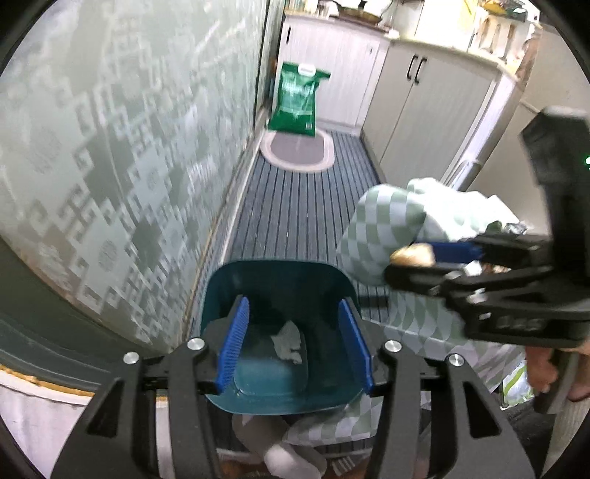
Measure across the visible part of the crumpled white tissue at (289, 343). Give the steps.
True size ≈ 6.8 cm
Edges: (274, 349), (301, 340)
Size in pixels = √((301 - 274)² + (349 - 340)²) = 28 px
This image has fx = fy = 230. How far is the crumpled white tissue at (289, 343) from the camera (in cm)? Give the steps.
Depth = focal length · true size / size in pixels = 230 · 6.8 / 28 = 55.9 cm
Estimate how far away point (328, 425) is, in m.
0.240
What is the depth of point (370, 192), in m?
0.336
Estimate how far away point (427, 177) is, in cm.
62.3
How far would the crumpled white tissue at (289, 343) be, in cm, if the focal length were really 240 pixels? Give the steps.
Depth = focal length · true size / size in pixels = 240 · 6.8 / 28 = 58.3 cm
